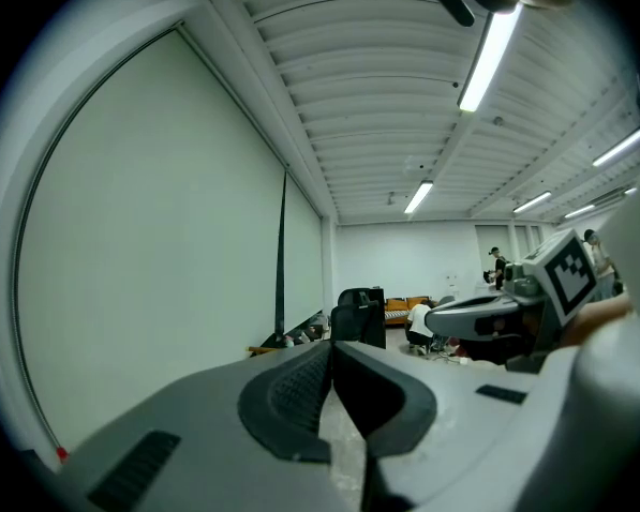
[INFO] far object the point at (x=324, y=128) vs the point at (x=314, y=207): point at (x=314, y=207)
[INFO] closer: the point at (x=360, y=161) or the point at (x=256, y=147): point at (x=256, y=147)
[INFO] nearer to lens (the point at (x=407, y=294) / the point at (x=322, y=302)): point at (x=322, y=302)
